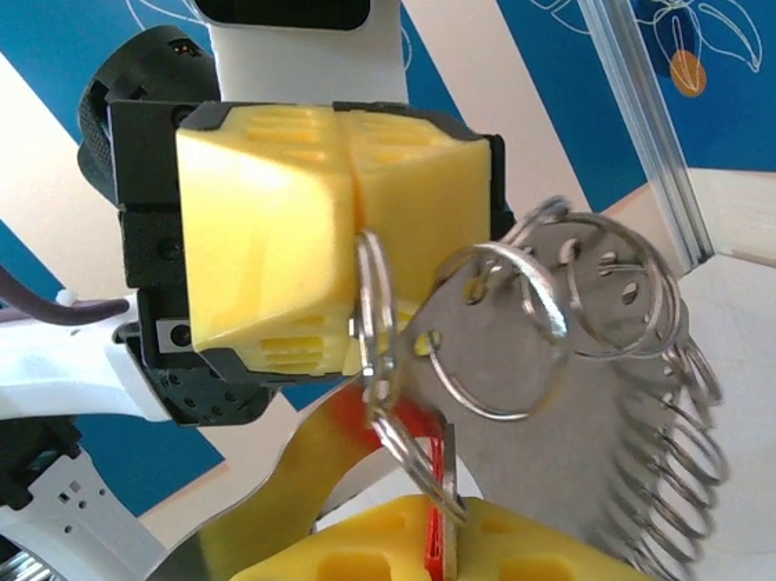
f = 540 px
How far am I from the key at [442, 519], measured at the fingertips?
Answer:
17 millimetres
